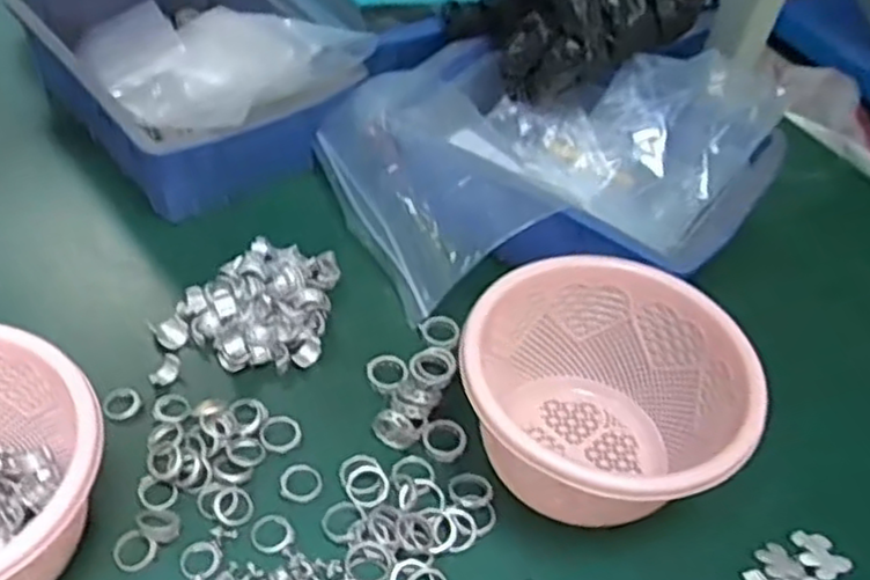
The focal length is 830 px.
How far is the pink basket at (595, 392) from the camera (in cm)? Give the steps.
Edges: (462, 386), (769, 388)
Actual size ≈ 16.8 cm
Apparent size = √((769 − 462)² + (388 − 386)²) = 307 px
Distance from the camera = focal length × actual size ÷ apparent size = 830 × 16.8 ÷ 307 = 45.4 cm
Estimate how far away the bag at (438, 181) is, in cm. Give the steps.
Edges: (370, 78), (469, 271)
Actual size ≈ 15.3 cm
Apparent size = √((469 − 370)² + (271 − 78)²) = 217 px
Distance from the camera = focal length × actual size ÷ apparent size = 830 × 15.3 ÷ 217 = 58.5 cm
